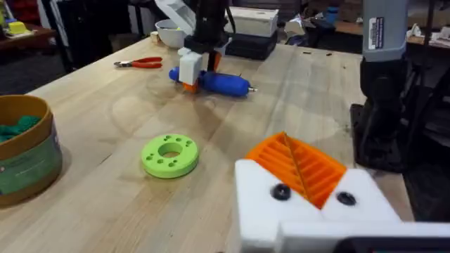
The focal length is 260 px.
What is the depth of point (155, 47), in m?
0.863
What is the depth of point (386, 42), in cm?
36.4
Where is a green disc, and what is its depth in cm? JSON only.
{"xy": [169, 155], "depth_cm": 41.6}
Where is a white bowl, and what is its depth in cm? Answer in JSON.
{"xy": [172, 36], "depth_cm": 79.8}
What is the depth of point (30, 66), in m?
2.978
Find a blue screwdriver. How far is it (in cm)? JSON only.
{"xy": [222, 83], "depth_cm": 57.5}
